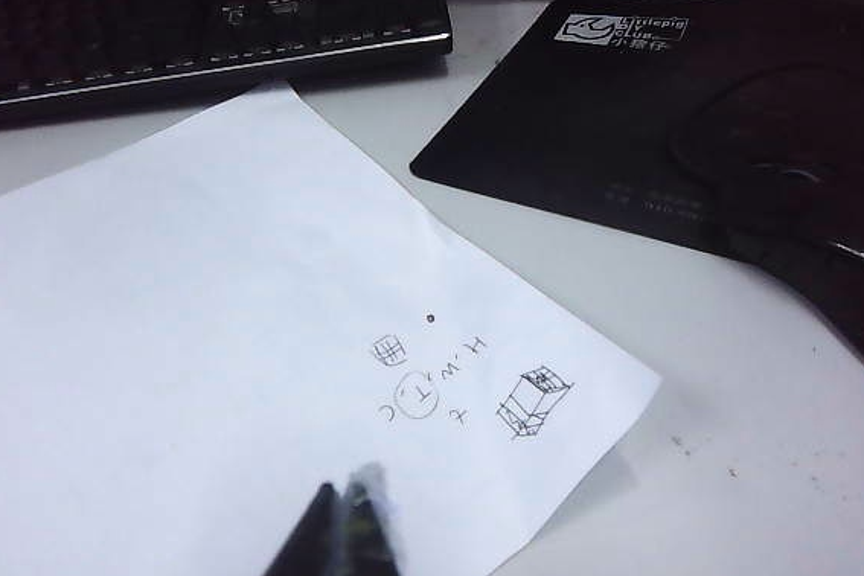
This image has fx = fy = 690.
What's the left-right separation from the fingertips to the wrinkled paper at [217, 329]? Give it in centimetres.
left by 6.9
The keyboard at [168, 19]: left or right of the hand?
left
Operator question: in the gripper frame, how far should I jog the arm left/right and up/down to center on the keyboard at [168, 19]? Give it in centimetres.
left by 14.1 and down by 3.3
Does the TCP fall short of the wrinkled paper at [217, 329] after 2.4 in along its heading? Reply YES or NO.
YES
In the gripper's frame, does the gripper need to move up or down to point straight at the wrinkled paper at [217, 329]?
down
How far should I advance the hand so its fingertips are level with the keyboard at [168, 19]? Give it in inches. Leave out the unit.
14.0
